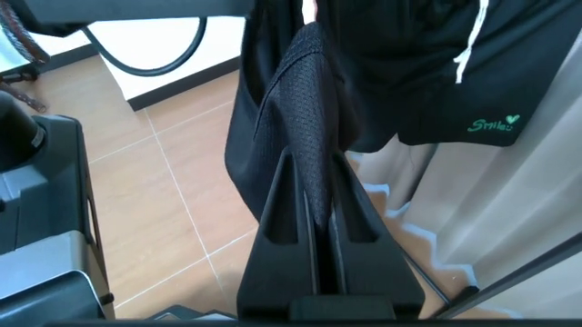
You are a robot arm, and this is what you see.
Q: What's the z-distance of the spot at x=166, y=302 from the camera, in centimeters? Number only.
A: 105.2
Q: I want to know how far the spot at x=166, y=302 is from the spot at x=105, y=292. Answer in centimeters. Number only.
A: 85.7
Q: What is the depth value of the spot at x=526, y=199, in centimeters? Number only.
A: 74.8
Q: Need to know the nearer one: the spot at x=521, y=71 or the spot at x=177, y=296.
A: spot at x=521, y=71
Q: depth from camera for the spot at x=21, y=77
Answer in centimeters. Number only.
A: 184.5
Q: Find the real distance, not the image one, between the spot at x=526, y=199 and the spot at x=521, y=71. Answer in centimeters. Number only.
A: 38.7
